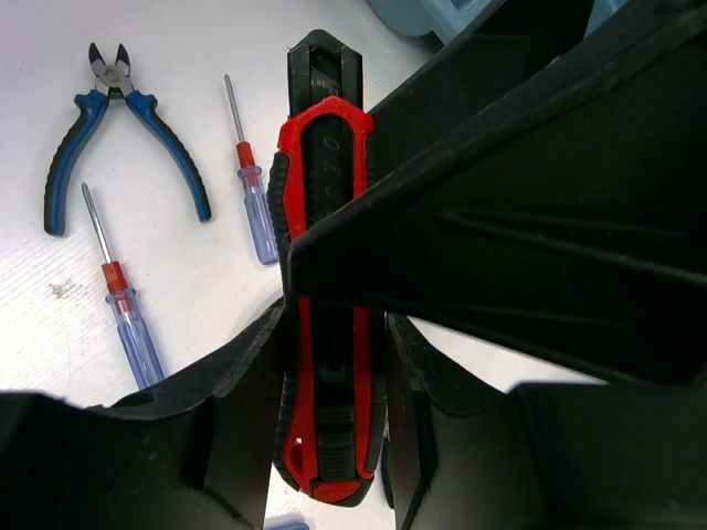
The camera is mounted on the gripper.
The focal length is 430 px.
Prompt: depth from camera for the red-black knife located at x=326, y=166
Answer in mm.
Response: Approx. 125mm.

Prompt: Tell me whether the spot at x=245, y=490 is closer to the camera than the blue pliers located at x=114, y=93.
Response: Yes.

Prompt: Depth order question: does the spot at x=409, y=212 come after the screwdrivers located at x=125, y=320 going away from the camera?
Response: No.

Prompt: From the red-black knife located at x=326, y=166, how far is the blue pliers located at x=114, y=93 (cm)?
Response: Approx. 27.7cm.

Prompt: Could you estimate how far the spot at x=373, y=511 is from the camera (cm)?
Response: Approx. 37.0cm.

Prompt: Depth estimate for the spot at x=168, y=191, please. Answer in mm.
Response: Approx. 339mm.

